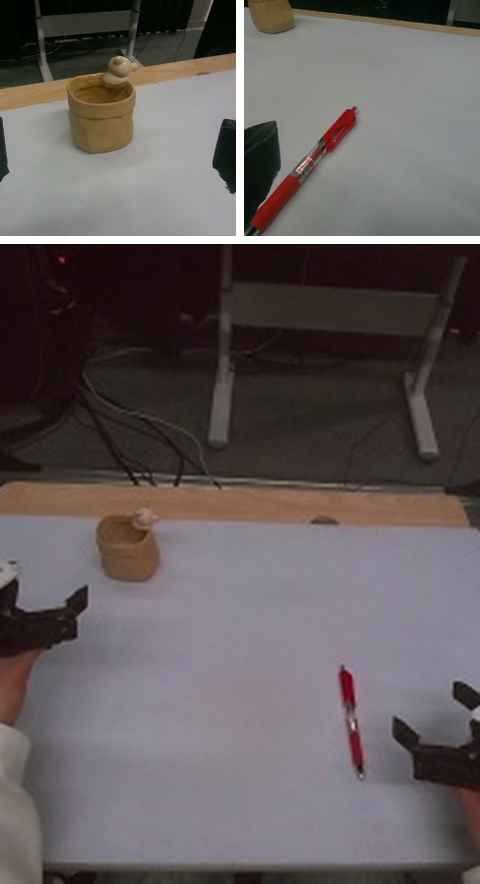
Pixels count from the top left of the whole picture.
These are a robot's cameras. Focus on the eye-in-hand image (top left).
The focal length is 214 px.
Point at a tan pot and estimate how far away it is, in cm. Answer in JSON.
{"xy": [101, 118], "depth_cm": 22.9}
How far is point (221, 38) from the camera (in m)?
1.21
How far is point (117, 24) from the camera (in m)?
1.66
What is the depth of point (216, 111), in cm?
34.3
